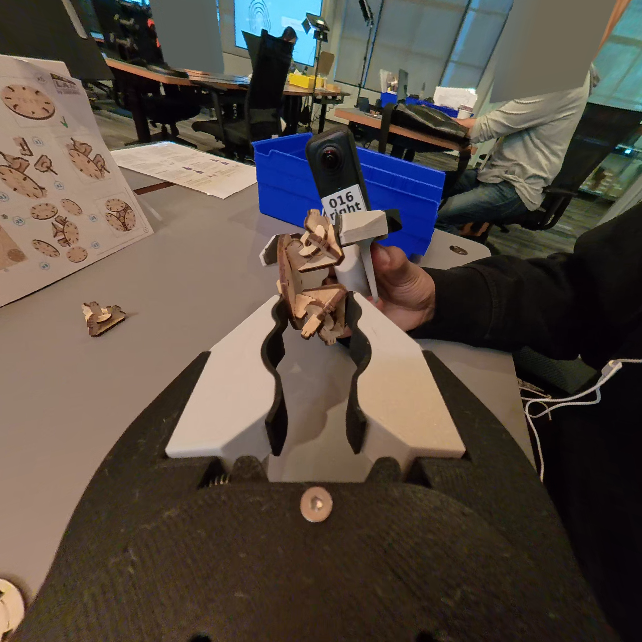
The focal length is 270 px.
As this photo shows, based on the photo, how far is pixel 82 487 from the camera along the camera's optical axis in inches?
6.07

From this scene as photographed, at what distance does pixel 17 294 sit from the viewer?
0.24m

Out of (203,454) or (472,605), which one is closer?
(472,605)

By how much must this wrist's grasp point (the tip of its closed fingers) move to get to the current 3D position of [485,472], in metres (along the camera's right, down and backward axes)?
(0.036, 0.048, 0.093)

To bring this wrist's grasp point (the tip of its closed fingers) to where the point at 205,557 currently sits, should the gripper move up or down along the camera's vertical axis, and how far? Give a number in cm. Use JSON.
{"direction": "down", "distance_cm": 5.3}

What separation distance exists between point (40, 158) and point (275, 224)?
267 millimetres

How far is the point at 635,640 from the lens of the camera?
13.8cm

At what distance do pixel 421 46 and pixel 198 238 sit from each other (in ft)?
22.37

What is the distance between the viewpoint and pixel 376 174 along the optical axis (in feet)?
1.71

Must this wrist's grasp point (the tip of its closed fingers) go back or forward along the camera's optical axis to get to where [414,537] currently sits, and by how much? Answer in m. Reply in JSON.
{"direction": "back", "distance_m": 0.107}

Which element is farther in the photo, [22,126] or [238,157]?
[238,157]

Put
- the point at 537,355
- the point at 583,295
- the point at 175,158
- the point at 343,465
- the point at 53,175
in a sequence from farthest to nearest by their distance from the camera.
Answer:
the point at 175,158 → the point at 537,355 → the point at 583,295 → the point at 53,175 → the point at 343,465

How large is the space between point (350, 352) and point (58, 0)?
46.4 centimetres

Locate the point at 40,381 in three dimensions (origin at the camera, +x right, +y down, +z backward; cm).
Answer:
(-20.1, 4.3, -19.3)

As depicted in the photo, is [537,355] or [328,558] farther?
[537,355]

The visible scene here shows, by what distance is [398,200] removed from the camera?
0.36 metres

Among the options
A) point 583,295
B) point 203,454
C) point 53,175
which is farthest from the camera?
point 583,295

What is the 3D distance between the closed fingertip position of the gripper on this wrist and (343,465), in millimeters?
123

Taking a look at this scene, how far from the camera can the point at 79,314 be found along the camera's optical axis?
0.24 m

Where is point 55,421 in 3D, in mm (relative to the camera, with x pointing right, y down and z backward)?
(-173, 66, -176)

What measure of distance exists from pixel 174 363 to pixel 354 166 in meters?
0.23

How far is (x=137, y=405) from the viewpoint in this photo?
0.634 ft

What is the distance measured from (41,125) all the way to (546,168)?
191.2cm

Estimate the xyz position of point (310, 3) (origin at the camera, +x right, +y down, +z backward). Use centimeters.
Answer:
(-16.2, -505.1, -428.0)

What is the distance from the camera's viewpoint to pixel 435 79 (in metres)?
4.98

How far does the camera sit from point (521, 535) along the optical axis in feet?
0.16

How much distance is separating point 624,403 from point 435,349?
0.461 feet
